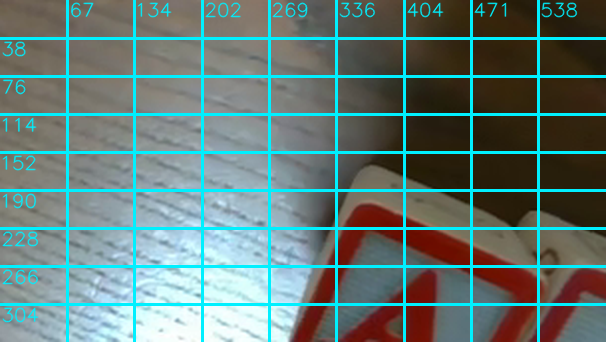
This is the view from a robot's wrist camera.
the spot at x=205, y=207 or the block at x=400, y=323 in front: block at x=400, y=323
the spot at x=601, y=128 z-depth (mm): 119
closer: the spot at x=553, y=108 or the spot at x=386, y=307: spot at x=386, y=307
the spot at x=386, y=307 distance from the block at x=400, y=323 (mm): 3
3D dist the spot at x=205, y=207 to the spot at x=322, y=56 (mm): 37
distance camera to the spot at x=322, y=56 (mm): 122
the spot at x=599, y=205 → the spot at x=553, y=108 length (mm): 19
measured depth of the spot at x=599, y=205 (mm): 121
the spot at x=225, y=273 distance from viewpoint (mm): 131
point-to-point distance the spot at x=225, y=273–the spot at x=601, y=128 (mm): 73
